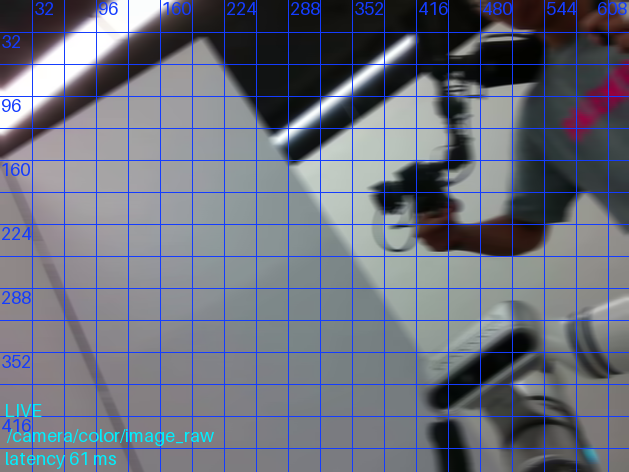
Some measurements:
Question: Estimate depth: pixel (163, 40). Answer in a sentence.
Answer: Seen from the camera, pixel (163, 40) lies at a depth of 3.47 m.

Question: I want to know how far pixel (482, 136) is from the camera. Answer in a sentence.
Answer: The camera is separated from pixel (482, 136) by 2.50 m.

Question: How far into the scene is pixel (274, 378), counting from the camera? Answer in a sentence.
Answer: In camera coordinates, pixel (274, 378) has a depth of 0.82 m.

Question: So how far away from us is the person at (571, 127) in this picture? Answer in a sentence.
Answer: Along the camera's viewing axis, the person at (571, 127) is 0.98 m out.

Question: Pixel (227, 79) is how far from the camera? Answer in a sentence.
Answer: The camera sees pixel (227, 79) at a depth of 1.02 m.

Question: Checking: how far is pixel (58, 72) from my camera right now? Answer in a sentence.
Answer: Pixel (58, 72) lies at roughly 3.02 m from the camera.

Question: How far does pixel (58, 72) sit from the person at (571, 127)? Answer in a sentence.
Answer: The distance from the person at (571, 127) to pixel (58, 72) is 2.72 m.

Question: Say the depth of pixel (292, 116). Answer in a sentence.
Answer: The camera sees pixel (292, 116) at a depth of 4.46 m.

